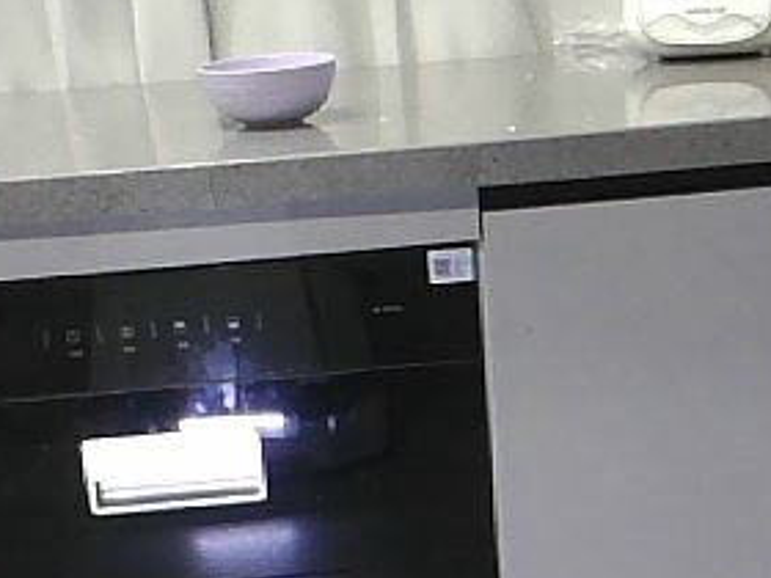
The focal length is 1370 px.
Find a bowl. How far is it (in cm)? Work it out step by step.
Location: (257, 89)
Edge pixels: (205, 89), (329, 89)
Apparent size = 329 − 205 = 124 px
True size ≈ 11.5 cm
Distance = focal length × true size ÷ apparent size = 1370 × 11.5 ÷ 124 = 127.1 cm
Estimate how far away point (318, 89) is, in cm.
128.9
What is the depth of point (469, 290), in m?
1.22
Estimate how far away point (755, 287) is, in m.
1.22
